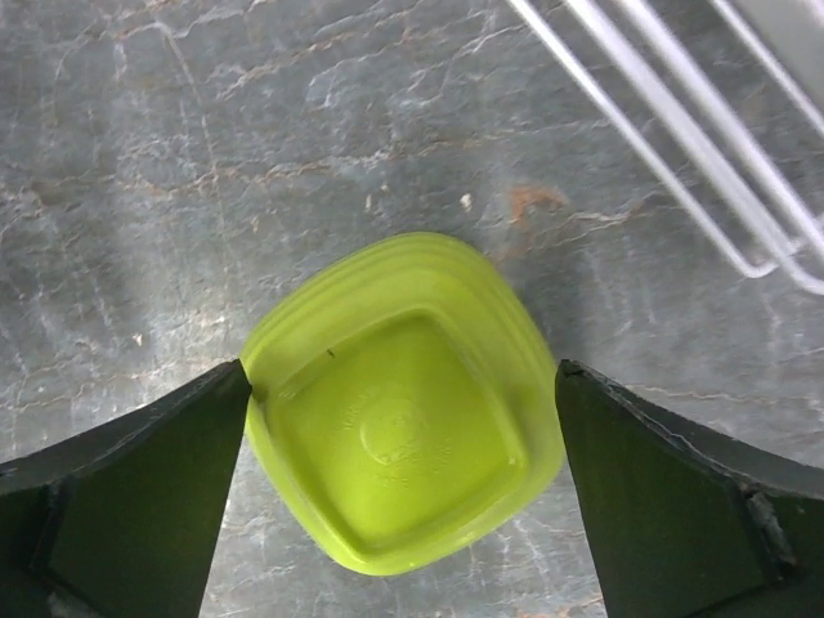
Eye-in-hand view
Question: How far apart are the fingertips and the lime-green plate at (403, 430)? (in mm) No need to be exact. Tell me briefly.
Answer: My estimate: 20 millimeters.

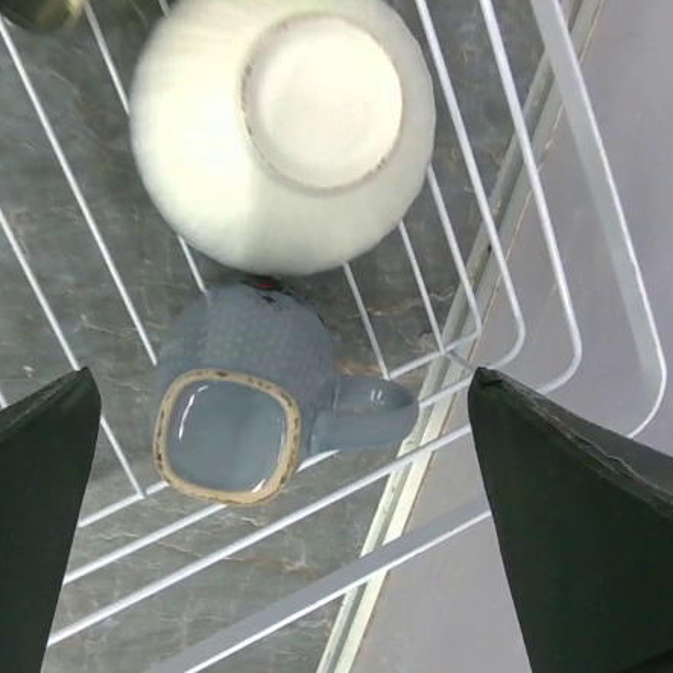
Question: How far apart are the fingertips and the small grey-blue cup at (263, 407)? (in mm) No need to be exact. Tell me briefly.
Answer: My estimate: 49 millimeters.

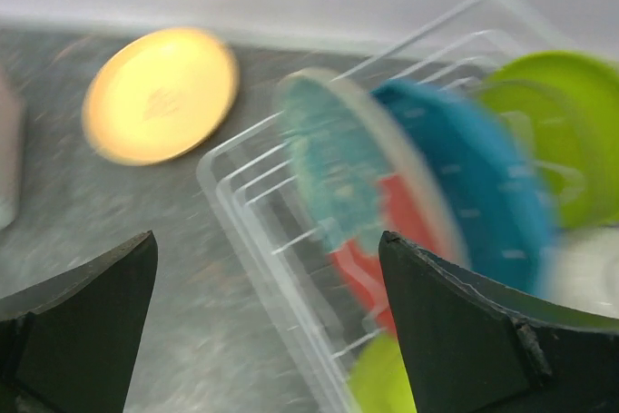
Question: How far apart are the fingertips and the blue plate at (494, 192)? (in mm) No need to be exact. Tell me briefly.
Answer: My estimate: 152 millimeters.

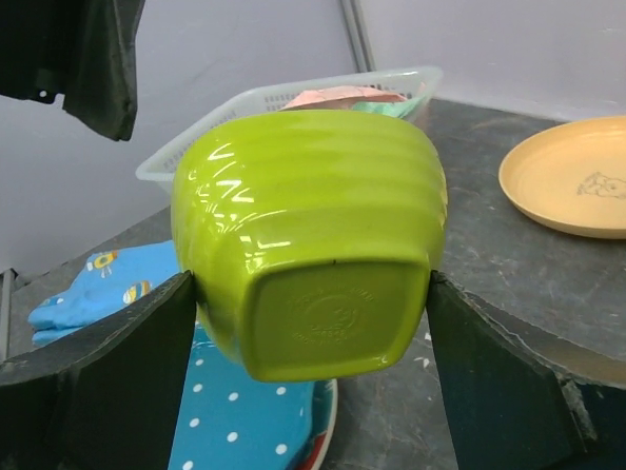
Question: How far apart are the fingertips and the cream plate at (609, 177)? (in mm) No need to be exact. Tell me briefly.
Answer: My estimate: 423 millimeters.

